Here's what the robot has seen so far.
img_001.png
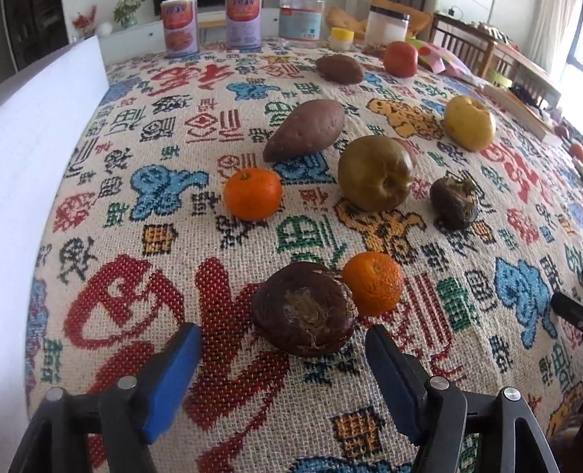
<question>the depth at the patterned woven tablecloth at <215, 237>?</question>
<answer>0.153 meters</answer>
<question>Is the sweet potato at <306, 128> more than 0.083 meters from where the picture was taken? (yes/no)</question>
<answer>Yes</answer>
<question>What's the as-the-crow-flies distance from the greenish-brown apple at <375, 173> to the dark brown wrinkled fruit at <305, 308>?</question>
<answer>0.087 meters</answer>
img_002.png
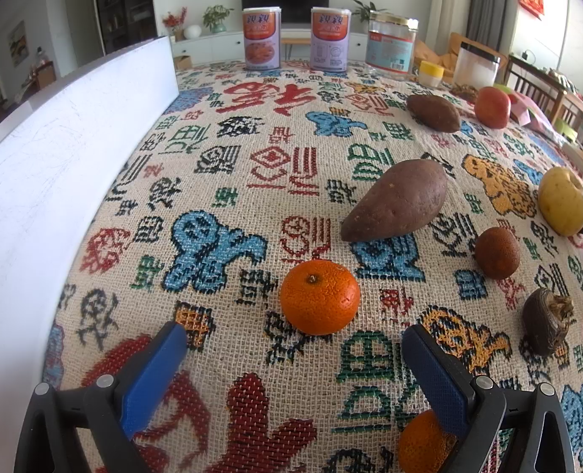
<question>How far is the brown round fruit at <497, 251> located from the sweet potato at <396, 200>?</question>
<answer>0.069 meters</answer>
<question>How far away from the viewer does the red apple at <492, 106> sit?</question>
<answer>0.258 meters</answer>
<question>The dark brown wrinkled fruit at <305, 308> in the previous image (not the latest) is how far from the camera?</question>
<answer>0.106 meters</answer>
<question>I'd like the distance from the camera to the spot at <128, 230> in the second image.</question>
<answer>0.153 meters</answer>
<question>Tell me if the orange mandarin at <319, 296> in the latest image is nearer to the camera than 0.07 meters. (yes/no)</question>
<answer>No</answer>
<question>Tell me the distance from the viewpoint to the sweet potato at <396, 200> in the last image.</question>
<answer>0.125 meters</answer>
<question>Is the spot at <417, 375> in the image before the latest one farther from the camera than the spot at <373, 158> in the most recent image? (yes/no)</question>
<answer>No</answer>
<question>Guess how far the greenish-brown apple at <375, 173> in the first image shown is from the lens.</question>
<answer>0.147 meters</answer>
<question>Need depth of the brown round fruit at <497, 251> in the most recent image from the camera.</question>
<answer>0.114 meters</answer>
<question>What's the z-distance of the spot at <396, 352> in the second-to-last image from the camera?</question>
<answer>0.085 meters</answer>
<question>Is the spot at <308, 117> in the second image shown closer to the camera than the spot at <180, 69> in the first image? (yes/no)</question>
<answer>Yes</answer>
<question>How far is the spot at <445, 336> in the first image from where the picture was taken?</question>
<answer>0.125 meters</answer>
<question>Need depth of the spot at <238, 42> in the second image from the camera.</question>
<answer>2.070 meters</answer>
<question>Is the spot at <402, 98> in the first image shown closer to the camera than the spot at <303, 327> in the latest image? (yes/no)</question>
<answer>No</answer>
